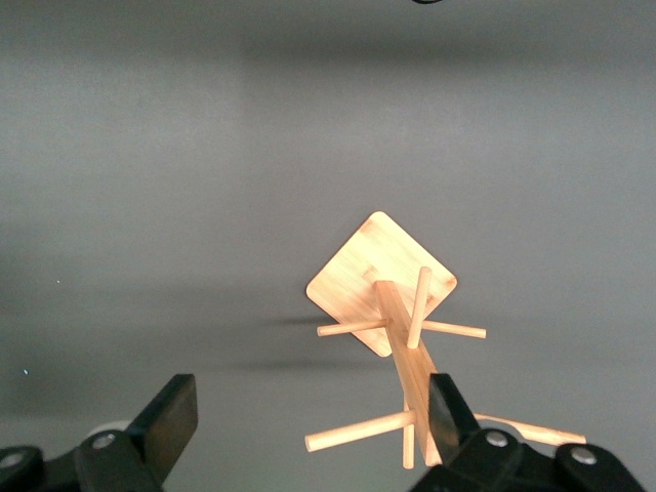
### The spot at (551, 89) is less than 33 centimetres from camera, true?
No

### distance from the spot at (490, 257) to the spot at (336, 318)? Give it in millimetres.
Around 240 millimetres.

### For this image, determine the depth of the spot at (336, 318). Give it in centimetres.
I'd say 59 centimetres.

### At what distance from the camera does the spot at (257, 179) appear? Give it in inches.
Approximately 22 inches.

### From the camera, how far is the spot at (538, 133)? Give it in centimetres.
54 centimetres.

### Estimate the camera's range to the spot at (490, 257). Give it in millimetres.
573 millimetres from the camera.

